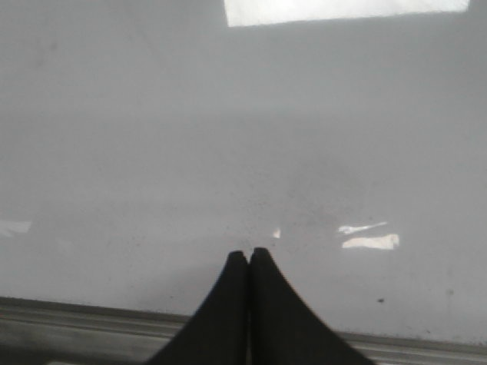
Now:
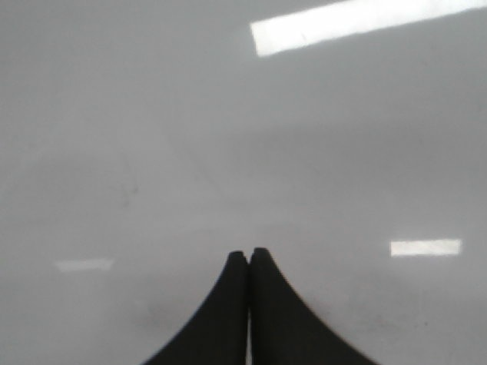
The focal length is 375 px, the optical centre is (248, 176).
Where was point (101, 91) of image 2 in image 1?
out of view
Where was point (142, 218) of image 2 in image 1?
[62, 83]
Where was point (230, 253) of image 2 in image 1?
on the gripper
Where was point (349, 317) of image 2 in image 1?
[290, 208]
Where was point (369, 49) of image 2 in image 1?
out of view
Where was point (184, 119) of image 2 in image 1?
out of view
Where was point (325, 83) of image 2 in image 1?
out of view
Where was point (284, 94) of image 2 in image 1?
out of view
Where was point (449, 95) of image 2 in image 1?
out of view
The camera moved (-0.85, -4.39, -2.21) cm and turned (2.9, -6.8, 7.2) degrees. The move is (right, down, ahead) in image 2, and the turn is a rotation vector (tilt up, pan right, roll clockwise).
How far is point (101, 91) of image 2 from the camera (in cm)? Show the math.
Match in image 1: out of view, so can't triangulate
Depth: about 21.1 cm
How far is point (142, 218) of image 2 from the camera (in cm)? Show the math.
Match in image 1: (62, 83)
Lens distortion: small
Corrected for the turn = (62, 83) rotated by (-2.9, 6.8, -7.2) degrees = (108, 127)
Disparity in y = 127 - 218 = -91 px
Pixels from centre = 127 - 176 = -49 px
Depth = (focal length * move down - pixels from centre * move ahead) / disparity = (375 * (-4.39) - (-49) * (-2.21)) / (-91) = (-1646.25 - 108.29) / (-91) = -1754.54 / (-91) = 19.3 cm
